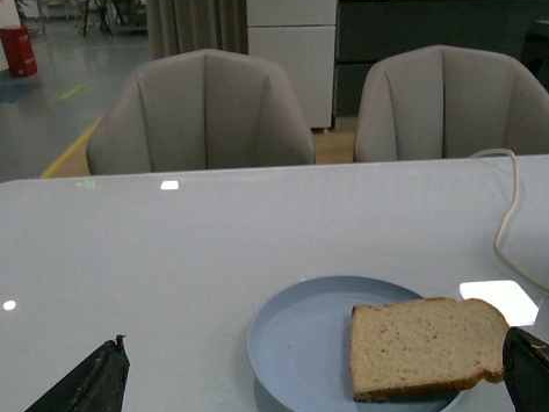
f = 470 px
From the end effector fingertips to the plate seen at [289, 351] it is 35 centimetres.
